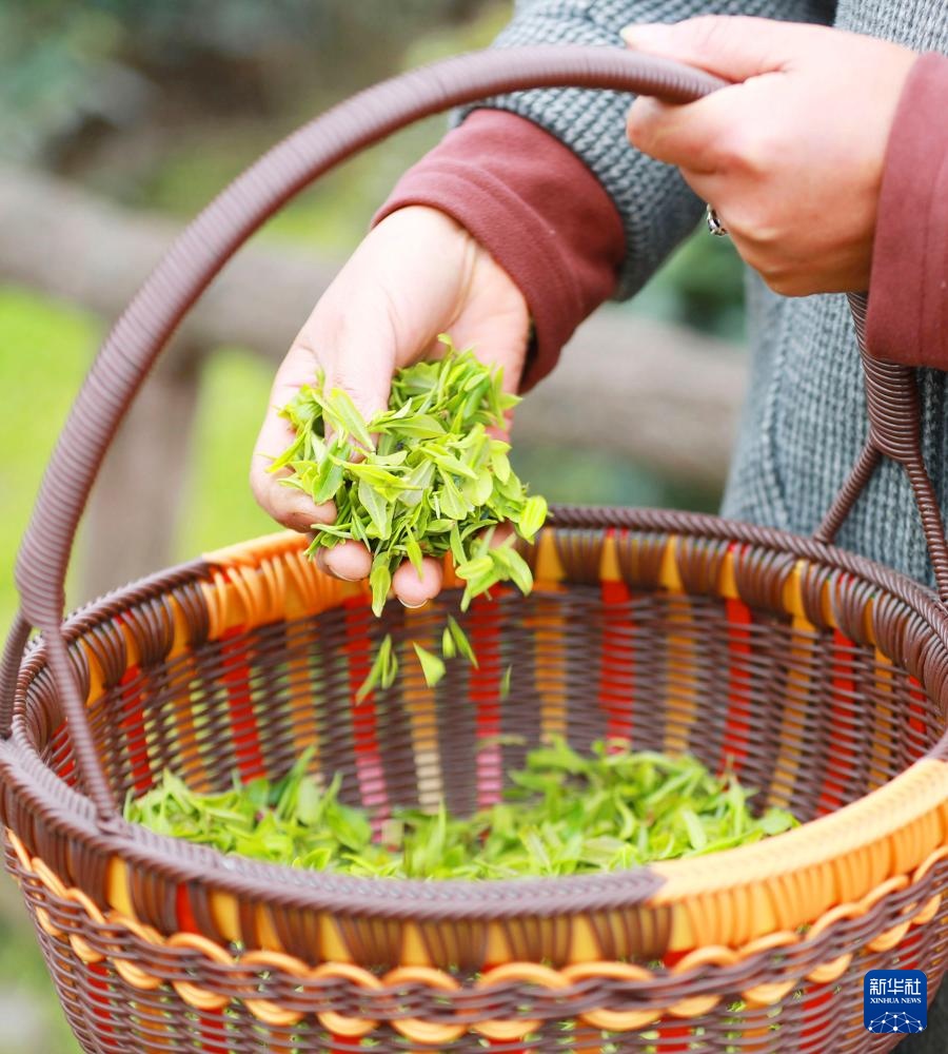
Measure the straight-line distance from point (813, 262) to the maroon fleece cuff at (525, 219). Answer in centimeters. roughly 15.3 centimeters
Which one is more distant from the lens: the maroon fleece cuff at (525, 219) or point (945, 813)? It would be the maroon fleece cuff at (525, 219).
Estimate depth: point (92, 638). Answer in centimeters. About 77.7 centimeters.
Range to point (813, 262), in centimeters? About 73.1 centimeters.
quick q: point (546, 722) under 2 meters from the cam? yes
